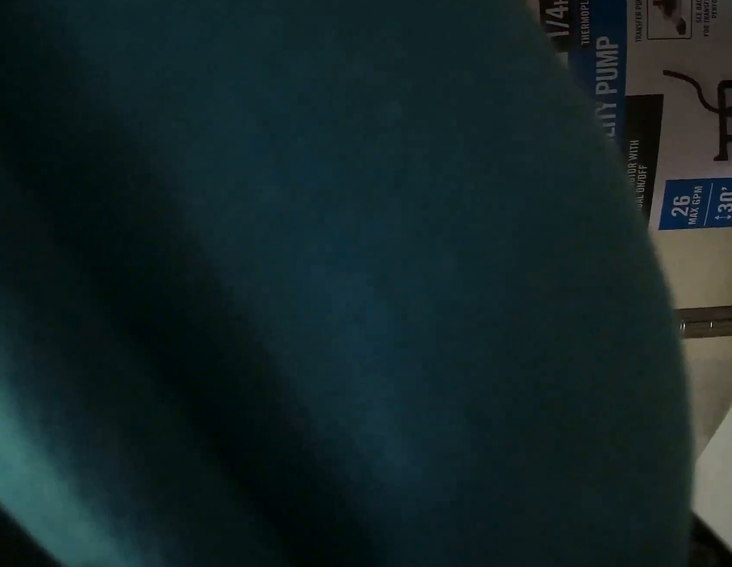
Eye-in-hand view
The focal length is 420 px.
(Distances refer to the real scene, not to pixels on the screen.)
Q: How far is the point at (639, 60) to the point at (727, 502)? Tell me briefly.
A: Best guess: 31.9 centimetres.
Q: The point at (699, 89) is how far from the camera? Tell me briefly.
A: Close to 26.6 centimetres.
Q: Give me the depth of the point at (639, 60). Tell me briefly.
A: Somewhere near 26.6 centimetres.
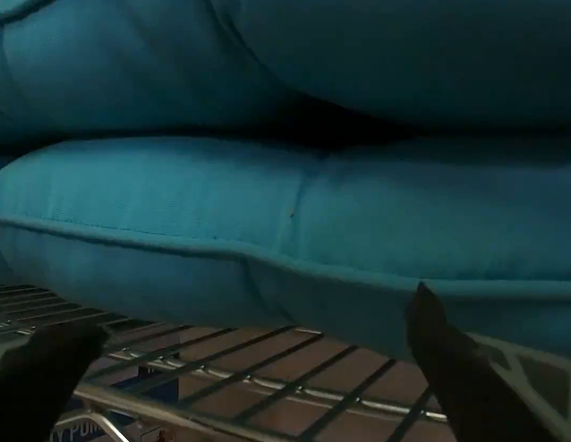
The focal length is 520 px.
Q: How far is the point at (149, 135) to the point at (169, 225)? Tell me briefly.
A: Best guess: 6.2 centimetres.
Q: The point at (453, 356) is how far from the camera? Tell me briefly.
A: Close to 9.4 centimetres.
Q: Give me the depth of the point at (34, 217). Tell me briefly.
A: Somewhere near 23.1 centimetres.
